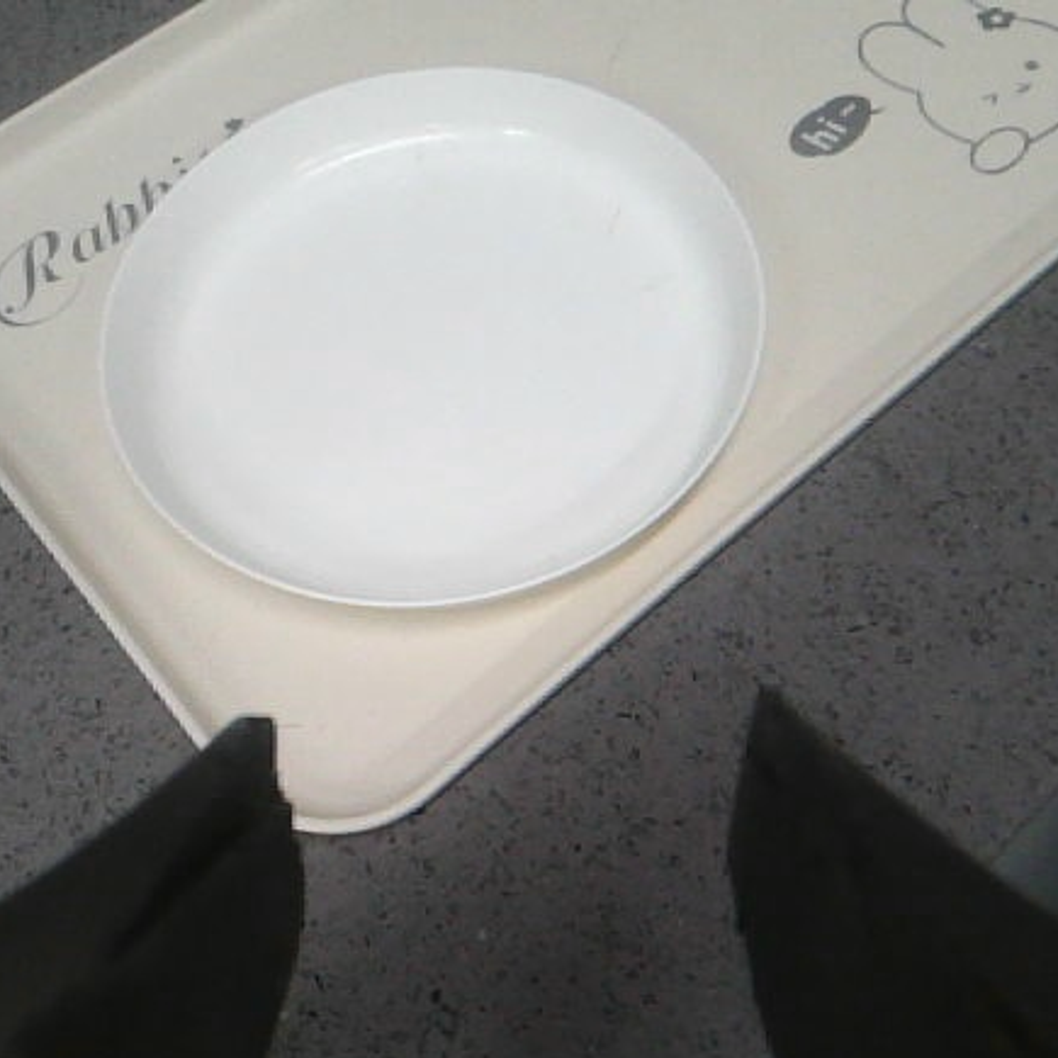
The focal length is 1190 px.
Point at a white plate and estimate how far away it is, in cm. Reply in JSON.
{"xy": [434, 334], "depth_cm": 34.8}
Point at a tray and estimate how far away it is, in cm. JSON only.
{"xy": [915, 152], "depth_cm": 36.6}
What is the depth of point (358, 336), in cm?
34.9
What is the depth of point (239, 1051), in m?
0.099
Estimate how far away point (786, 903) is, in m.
0.104
